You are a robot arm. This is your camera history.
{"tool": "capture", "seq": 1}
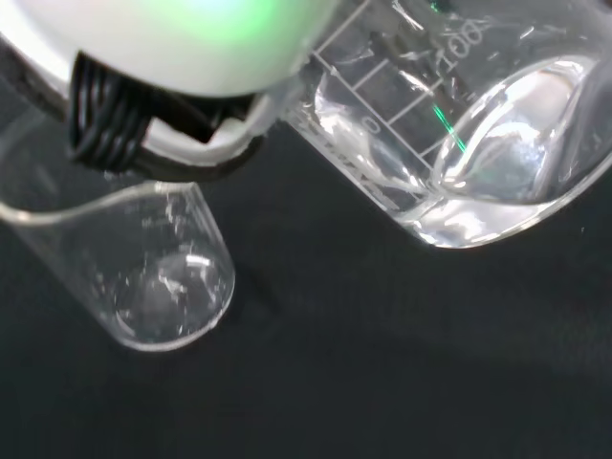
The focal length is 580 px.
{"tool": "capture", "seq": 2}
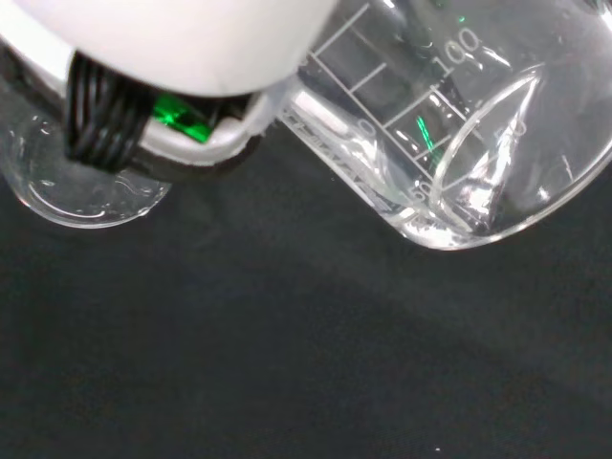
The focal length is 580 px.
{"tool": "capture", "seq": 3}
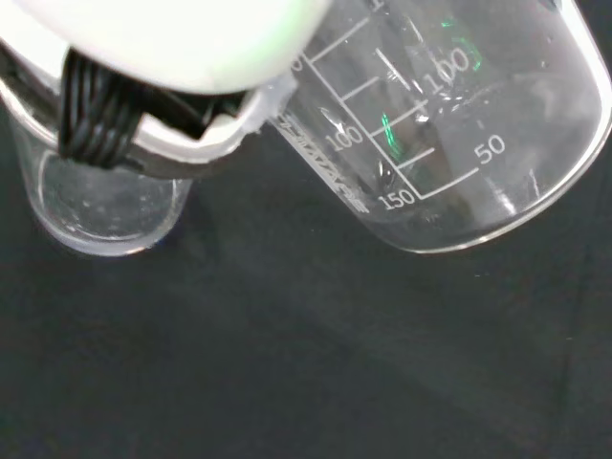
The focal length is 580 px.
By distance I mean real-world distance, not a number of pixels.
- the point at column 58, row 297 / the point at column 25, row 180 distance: 53mm
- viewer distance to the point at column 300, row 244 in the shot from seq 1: 291mm
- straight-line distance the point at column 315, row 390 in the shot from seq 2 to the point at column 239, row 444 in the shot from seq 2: 33mm
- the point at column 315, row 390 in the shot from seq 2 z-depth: 217mm
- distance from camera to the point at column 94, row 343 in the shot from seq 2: 208mm
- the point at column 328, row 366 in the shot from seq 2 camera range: 222mm
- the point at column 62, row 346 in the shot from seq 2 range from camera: 206mm
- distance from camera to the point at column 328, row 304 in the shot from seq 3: 281mm
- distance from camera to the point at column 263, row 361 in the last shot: 261mm
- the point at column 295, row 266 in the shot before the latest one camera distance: 235mm
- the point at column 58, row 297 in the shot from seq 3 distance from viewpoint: 242mm
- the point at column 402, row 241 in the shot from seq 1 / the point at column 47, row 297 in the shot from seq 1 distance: 178mm
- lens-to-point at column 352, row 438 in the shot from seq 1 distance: 230mm
